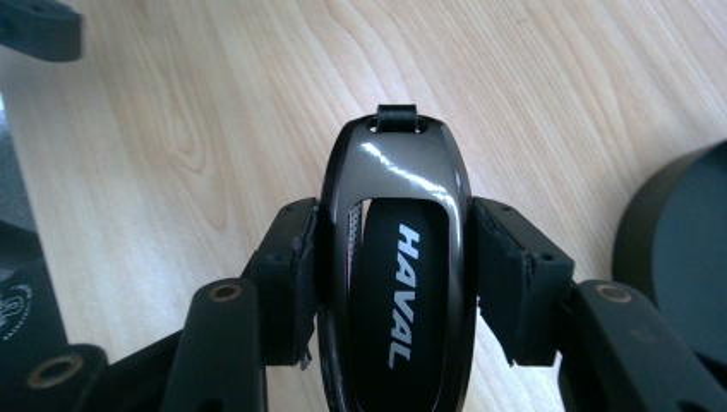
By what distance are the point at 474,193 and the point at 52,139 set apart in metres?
0.251

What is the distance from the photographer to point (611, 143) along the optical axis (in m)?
0.204

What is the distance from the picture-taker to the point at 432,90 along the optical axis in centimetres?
21.5

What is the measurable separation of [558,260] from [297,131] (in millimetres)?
173

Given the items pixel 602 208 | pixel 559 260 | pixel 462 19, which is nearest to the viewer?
pixel 559 260

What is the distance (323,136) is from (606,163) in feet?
0.514

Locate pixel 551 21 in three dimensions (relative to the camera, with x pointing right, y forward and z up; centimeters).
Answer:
(11.2, 22.0, 10.9)

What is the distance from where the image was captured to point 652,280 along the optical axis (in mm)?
162

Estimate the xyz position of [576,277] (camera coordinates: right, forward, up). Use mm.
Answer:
(111, 192, -37)

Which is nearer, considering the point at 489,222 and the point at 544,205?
the point at 489,222

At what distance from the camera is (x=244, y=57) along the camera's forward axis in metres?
0.226

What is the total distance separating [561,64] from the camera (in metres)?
0.214

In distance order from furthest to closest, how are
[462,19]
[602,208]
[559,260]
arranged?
[462,19]
[602,208]
[559,260]

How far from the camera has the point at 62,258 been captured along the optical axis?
0.209 meters

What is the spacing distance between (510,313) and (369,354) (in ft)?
0.107

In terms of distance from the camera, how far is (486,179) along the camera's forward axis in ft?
0.670

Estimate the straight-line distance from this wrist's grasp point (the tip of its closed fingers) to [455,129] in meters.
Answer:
0.118

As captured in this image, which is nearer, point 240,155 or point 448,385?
point 448,385

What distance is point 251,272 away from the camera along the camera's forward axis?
7.0cm

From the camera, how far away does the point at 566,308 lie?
2.58 inches

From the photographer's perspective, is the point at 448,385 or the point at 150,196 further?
the point at 150,196

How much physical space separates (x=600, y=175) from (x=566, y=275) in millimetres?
166

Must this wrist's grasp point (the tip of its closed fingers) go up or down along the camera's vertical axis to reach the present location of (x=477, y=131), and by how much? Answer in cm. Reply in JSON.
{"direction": "up", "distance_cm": 4.8}

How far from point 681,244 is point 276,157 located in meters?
0.220

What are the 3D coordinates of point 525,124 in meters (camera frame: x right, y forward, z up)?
(0.091, 0.209, 0.045)

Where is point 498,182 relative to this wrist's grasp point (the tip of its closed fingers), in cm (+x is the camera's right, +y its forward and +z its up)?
(6.5, 9.1, 1.9)

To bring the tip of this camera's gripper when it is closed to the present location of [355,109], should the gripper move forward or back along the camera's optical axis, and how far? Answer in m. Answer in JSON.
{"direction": "forward", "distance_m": 0.103}
